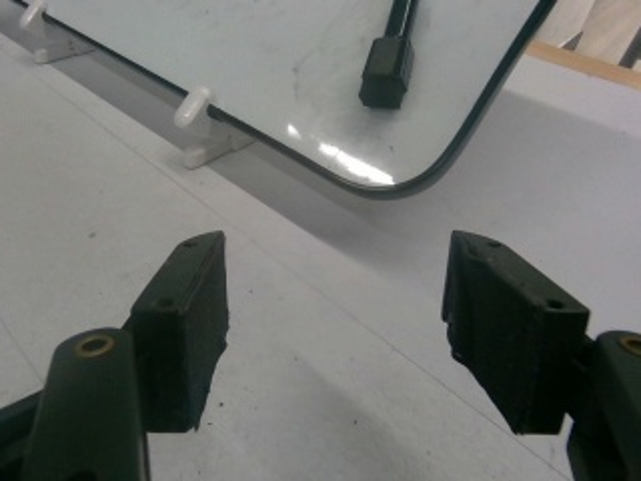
### The surface at (579, 137) is how far from the camera?
Roughly 10.7 inches from the viewpoint.

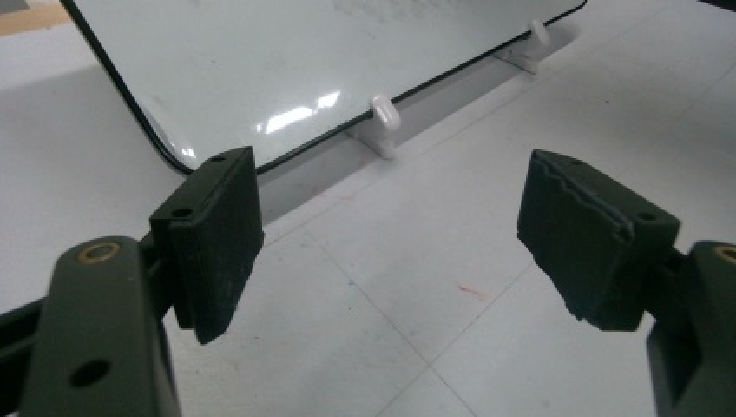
### The surface at (2, 284) is how far from the camera?
Roughly 6.6 inches from the viewpoint.

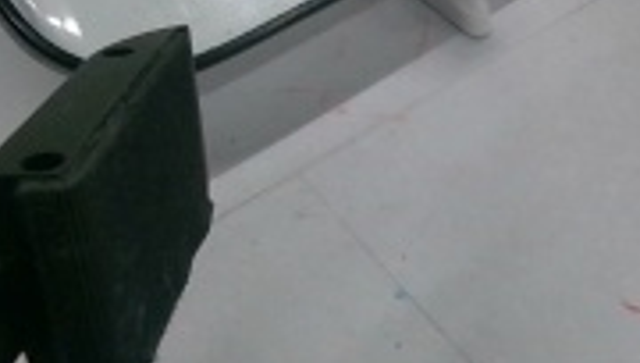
### The surface at (563, 140) is how far from the camera?
Roughly 7.9 inches from the viewpoint.

